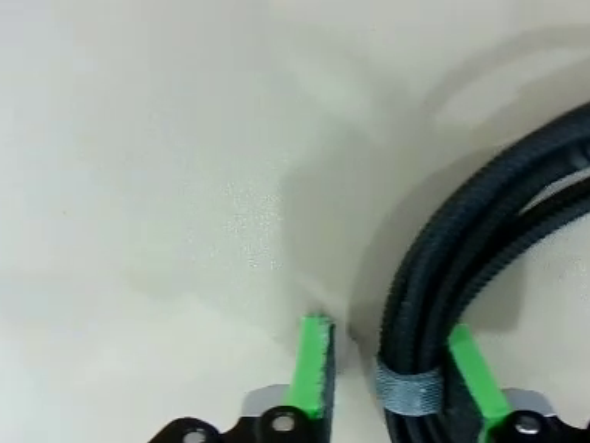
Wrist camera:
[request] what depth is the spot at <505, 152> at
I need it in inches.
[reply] 4.6 inches.
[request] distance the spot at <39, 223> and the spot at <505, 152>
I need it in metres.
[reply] 0.134 metres.
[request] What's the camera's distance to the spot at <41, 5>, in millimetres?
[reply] 136 millimetres.
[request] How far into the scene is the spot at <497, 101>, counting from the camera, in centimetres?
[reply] 12.1 centimetres.
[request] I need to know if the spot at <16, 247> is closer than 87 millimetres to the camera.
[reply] No.
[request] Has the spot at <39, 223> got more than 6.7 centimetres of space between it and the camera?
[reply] Yes.
